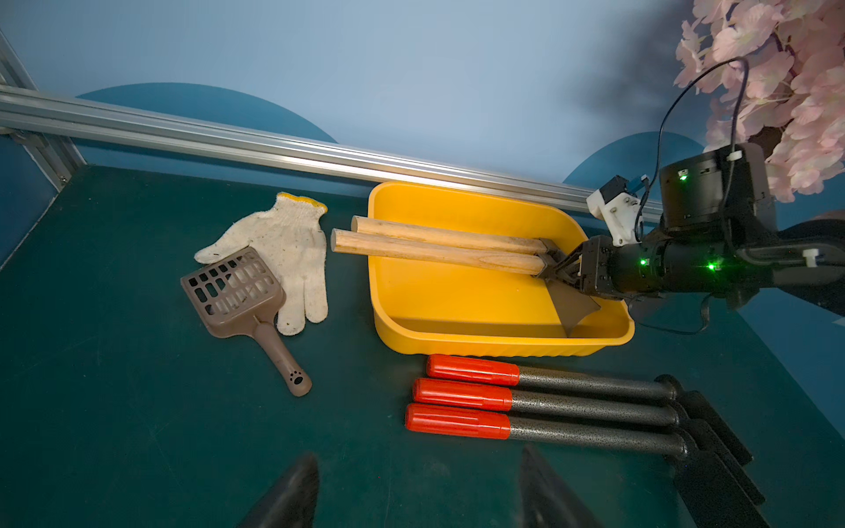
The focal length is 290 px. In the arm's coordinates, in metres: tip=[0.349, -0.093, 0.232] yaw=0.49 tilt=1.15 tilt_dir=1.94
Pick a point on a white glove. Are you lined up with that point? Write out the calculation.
White glove: pixel (283, 232)
Where the gripper would land, going straight down: (354, 508)
Gap right in the image ≈ -0.133 m
Gap up in the image ≈ 0.284 m
Image right, in the arm's axes = (cos(yaw), sin(yaw)) = (cos(0.49), sin(0.49)) = (0.882, 0.471)
Image up, in the arm's axes = (-sin(yaw), cos(yaw)) = (-0.471, 0.882)
Move = gap right · image right + gap up · image up = -0.133 · (0.882, 0.471) + 0.284 · (-0.471, 0.882) = (-0.251, 0.188) m
Goal = tip + move = (0.349, -0.093) + (-0.251, 0.188) = (0.098, 0.095) m
Distance to move = √((-0.251)² + 0.188²) = 0.314 m
Lined up (within 0.02 m)? 0.314 ≥ 0.02, so no
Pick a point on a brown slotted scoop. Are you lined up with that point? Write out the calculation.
Brown slotted scoop: pixel (236, 294)
Where the gripper would land, going straight down: (354, 508)
Gap right in the image ≈ -0.151 m
Gap up in the image ≈ 0.174 m
Image right, in the arm's axes = (cos(yaw), sin(yaw)) = (cos(0.49), sin(0.49)) = (0.882, 0.471)
Image up, in the arm's axes = (-sin(yaw), cos(yaw)) = (-0.471, 0.882)
Move = gap right · image right + gap up · image up = -0.151 · (0.882, 0.471) + 0.174 · (-0.471, 0.882) = (-0.215, 0.082) m
Goal = tip + move = (0.349, -0.093) + (-0.215, 0.082) = (0.134, -0.011) m
Distance to move = √((-0.215)² + 0.082²) = 0.230 m
Lined up (within 0.02 m)? 0.230 ≥ 0.02, so no
